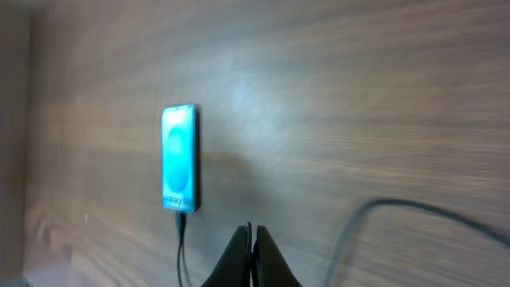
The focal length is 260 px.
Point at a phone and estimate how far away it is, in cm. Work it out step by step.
Pixel: (179, 118)
Edge pixels: (179, 106), (181, 211)
Apparent size = √((181 - 179)² + (211 - 106)²) = 105 px
Real size ≈ 14.7 cm
Distance from the camera = focal length · real size / apparent size = 260 · 14.7 / 105 = 36.4 cm
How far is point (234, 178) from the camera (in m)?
0.317
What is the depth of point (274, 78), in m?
0.288
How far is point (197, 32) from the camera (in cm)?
36.0
